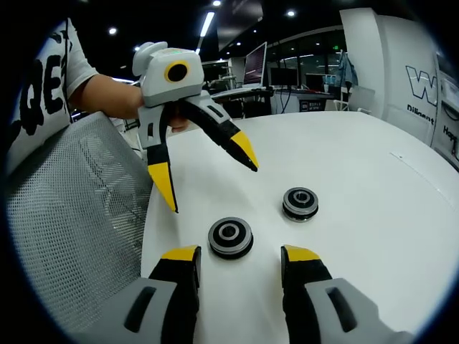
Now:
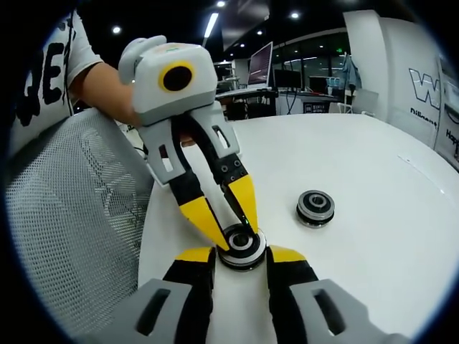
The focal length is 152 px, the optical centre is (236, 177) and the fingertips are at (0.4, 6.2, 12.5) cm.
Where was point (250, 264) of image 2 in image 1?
[236, 252]
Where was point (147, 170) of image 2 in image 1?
[145, 171]
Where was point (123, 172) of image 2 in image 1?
[122, 172]
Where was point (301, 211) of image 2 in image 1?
[286, 206]
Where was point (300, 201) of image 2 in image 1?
[285, 197]
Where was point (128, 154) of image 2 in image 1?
[126, 155]
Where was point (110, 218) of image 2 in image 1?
[111, 218]
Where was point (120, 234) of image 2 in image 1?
[122, 234]
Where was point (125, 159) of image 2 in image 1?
[124, 160]
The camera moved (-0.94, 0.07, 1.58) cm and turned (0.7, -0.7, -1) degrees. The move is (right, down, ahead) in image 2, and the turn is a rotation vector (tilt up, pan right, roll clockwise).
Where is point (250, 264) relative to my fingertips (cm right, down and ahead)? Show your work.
In image 1: (236, 252)
Lens distortion: too large to triangulate
Estimated depth: about 10.3 cm
Right of the camera: about 1.1 cm
Down from the camera: about 6.7 cm
Offset = (right, down, depth) - fingertips = (1.1, 6.7, 10.3) - (0.4, 6.2, 12.5) = (0.7, 0.5, -2.2) cm
Between the fingers? yes
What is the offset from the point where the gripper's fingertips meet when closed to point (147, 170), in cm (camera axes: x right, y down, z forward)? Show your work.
In image 1: (145, 171)
Lens distortion: too large to triangulate
Estimated depth: about 26.2 cm
Right of the camera: about -17.4 cm
Down from the camera: about -1.2 cm
Offset = (right, down, depth) - fingertips = (-17.4, -1.2, 26.2) - (0.4, 6.2, 12.5) = (-17.8, -7.4, 13.7) cm
Between the fingers? no
